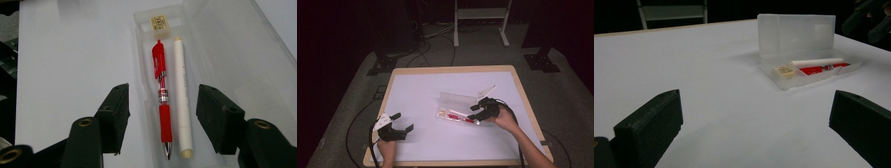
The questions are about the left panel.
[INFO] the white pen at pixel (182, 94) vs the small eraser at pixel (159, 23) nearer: the white pen
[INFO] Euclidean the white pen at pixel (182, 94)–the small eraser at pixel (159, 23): 0.112 metres
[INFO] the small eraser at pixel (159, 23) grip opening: 0.022 metres
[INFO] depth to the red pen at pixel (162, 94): 0.170 metres
